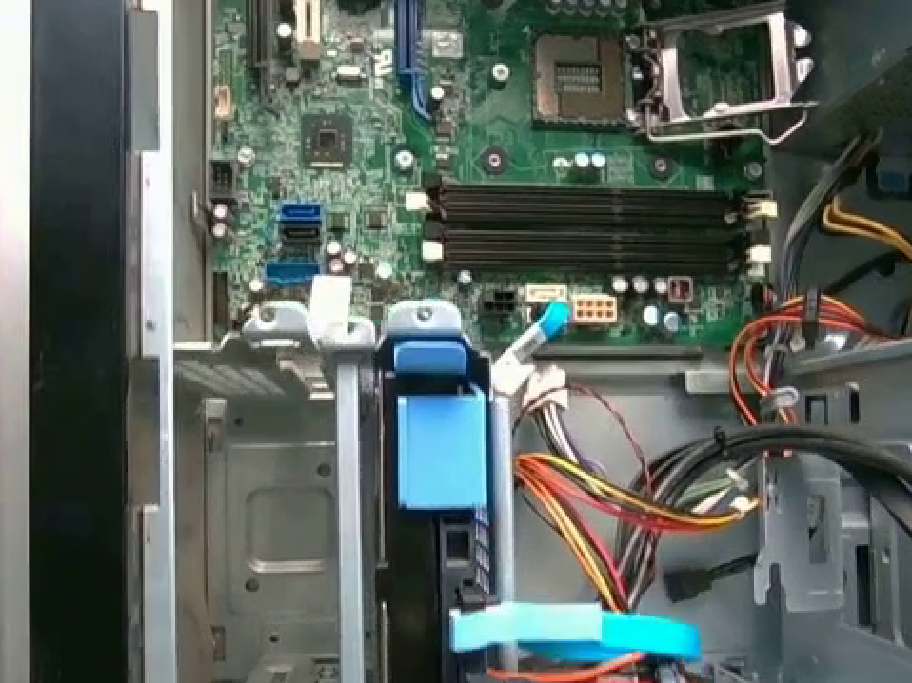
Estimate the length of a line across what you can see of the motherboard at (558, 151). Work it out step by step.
Real size ≈ 24.1 cm
Endpoints: (212, 151), (764, 151)
Size in pixels = 764 - 212 = 552 px
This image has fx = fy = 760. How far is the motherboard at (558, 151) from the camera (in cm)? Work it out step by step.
Depth = focal length · real size / size in pixels = 760 · 24.1 / 552 = 33.2 cm
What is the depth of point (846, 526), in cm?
34.2
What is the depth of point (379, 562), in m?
0.178
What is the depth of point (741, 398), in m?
0.318
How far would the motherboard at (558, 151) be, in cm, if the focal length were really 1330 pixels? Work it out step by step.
Depth = focal length · real size / size in pixels = 1330 · 24.1 / 552 = 58.1 cm
